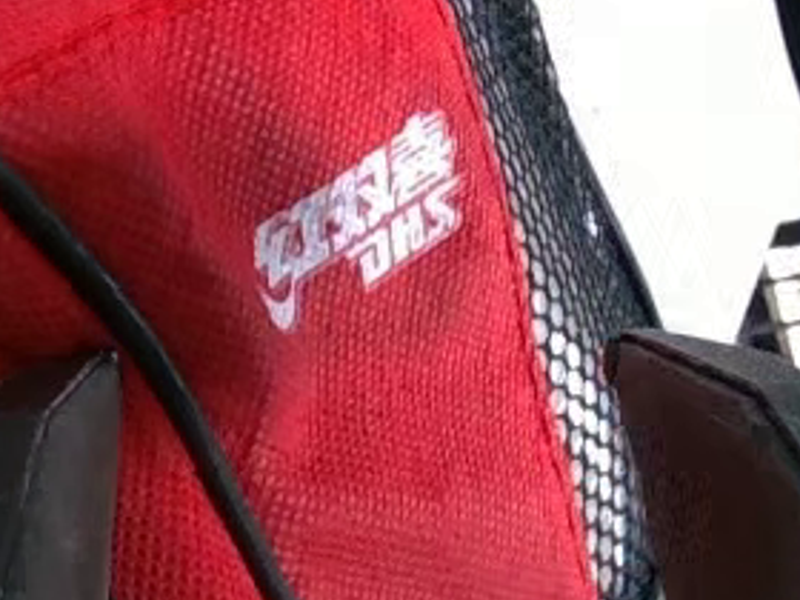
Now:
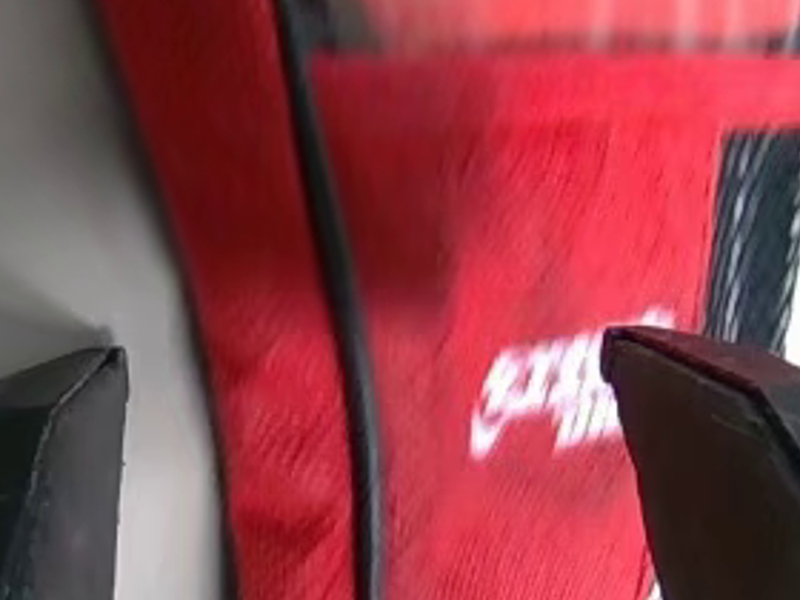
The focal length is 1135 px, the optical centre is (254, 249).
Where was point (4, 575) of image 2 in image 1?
on the gripper
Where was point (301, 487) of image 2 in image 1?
hidden
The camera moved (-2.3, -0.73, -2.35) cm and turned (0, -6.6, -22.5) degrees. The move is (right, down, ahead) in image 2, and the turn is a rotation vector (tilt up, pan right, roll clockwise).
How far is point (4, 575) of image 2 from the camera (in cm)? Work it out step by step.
Match in image 1: it moves with the camera, so can't triangulate
Depth ≈ 6.9 cm
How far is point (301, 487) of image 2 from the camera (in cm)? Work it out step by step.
Match in image 1: hidden, so can't triangulate
Depth ≈ 11.7 cm
